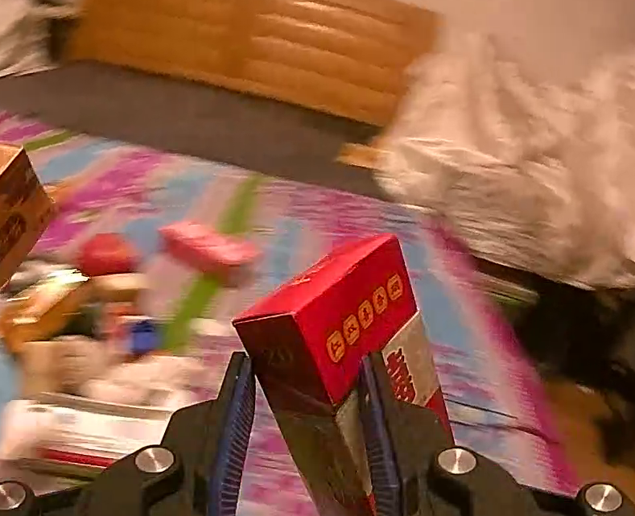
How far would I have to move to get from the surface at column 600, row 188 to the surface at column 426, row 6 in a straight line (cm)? 101.6 cm
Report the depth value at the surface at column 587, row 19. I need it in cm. 172.6 cm
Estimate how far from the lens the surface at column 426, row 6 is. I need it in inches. 70.2 in
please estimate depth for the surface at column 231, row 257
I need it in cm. 63.6 cm
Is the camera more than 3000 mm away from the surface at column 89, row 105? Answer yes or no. no
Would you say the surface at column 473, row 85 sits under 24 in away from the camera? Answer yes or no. no
